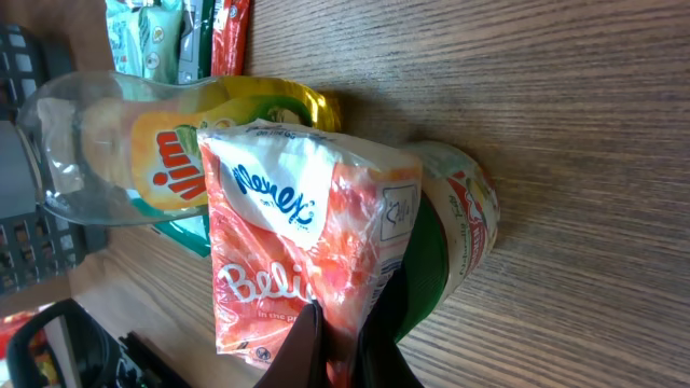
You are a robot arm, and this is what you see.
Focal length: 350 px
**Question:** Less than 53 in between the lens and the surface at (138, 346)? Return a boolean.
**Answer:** true

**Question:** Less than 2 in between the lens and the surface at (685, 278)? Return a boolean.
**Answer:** false

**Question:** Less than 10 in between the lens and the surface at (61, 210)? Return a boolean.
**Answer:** true

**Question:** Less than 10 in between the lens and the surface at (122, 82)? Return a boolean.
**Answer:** true

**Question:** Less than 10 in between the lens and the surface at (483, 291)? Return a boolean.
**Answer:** true

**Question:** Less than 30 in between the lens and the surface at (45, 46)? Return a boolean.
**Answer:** true

